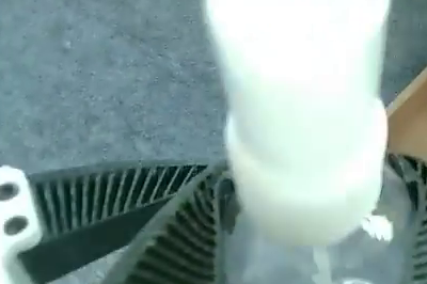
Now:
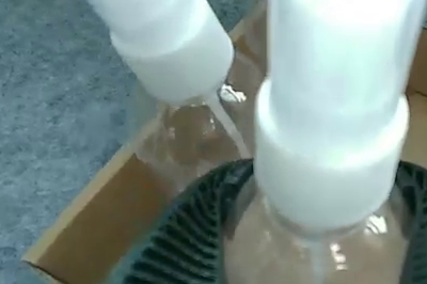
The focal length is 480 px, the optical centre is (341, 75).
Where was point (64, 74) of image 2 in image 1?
hidden
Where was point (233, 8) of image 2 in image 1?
out of view
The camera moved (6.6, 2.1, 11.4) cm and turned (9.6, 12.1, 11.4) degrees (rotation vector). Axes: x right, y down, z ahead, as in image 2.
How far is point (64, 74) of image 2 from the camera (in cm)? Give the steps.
Match in image 1: hidden, so can't triangulate
Estimated depth ≈ 24.9 cm
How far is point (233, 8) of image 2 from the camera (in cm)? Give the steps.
Match in image 1: out of view, so can't triangulate
Estimated depth ≈ 27.7 cm
